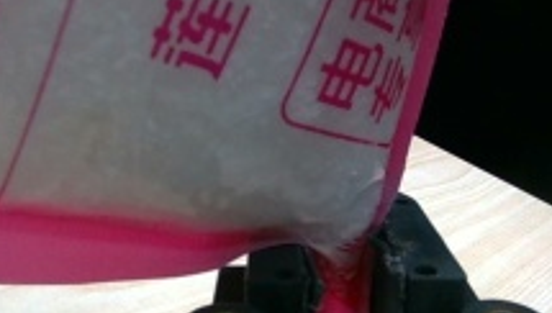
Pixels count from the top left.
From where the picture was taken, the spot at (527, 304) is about 0.24 meters away.
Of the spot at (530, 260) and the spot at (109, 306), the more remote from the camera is the spot at (530, 260).
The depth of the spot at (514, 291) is 0.24 meters.
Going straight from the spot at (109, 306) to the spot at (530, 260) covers 0.20 meters.
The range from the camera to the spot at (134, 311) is 0.19 meters.
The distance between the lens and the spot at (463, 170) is 0.35 meters.
